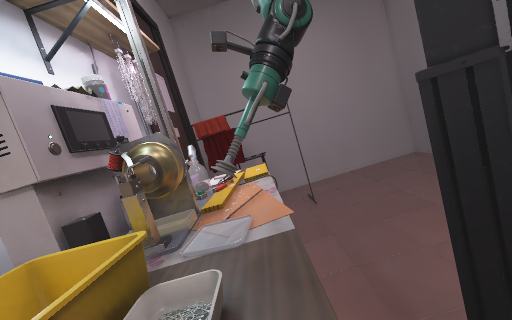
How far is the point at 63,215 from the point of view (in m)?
0.38

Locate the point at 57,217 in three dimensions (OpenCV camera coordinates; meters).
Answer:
(-0.321, 0.093, 0.369)

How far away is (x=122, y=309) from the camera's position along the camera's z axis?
216 millimetres

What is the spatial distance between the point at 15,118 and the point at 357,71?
10.937ft

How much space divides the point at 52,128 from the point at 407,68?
136.73 inches

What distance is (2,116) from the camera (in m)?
0.33

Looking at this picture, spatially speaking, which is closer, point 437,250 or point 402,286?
point 402,286

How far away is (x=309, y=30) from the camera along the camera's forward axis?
292.1 cm

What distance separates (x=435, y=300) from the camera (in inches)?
37.84

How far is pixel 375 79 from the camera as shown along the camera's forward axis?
3.01 m

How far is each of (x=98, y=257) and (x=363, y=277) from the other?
1.30 m

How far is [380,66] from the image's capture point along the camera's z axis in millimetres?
2992

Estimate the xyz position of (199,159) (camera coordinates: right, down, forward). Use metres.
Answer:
(-0.547, -0.005, 2.213)

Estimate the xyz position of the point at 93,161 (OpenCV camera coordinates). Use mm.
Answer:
(-324, 3, 456)

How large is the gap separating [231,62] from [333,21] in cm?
140.0

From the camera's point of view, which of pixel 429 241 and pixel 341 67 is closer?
pixel 429 241

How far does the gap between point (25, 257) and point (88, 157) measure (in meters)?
0.18

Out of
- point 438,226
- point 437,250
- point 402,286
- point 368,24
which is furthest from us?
point 368,24

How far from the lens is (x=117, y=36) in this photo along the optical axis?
1012 millimetres

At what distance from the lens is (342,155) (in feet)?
10.23

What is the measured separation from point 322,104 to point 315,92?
18.3 cm

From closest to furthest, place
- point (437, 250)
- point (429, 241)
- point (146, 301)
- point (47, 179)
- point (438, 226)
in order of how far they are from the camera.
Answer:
1. point (146, 301)
2. point (47, 179)
3. point (437, 250)
4. point (429, 241)
5. point (438, 226)

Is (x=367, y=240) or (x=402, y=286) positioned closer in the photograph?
(x=402, y=286)
